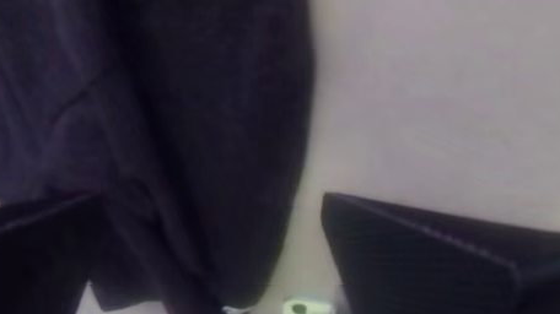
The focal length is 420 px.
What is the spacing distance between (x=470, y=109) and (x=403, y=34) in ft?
0.109

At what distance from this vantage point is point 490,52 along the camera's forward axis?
109 millimetres

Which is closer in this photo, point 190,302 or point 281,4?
point 281,4

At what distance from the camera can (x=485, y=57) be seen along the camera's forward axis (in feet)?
0.363

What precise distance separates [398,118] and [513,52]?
0.042 m

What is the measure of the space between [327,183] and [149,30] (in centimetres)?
8.2

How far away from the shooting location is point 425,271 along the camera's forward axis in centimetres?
7.1

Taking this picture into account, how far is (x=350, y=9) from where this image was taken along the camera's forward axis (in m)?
0.112

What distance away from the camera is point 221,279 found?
0.194 meters

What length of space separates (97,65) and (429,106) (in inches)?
4.15

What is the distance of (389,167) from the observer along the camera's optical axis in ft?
0.470

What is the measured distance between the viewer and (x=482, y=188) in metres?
0.140

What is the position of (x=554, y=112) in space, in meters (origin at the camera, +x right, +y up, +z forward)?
(0.090, 0.011, 0.115)

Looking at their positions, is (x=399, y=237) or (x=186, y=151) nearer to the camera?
(x=399, y=237)

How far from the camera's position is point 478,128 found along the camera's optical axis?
0.412ft

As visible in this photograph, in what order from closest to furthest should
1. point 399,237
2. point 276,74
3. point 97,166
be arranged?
point 399,237
point 276,74
point 97,166

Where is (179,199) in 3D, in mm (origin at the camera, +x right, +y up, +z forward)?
(-39, -17, 164)

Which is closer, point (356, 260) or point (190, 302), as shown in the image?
point (356, 260)

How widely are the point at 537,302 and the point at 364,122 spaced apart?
9.2 centimetres

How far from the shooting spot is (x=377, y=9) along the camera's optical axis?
0.110 meters

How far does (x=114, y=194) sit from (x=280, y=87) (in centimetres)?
8.2

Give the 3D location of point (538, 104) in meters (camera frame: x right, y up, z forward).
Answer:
(0.083, 0.013, 0.115)

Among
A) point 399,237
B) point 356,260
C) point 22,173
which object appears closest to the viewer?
point 399,237
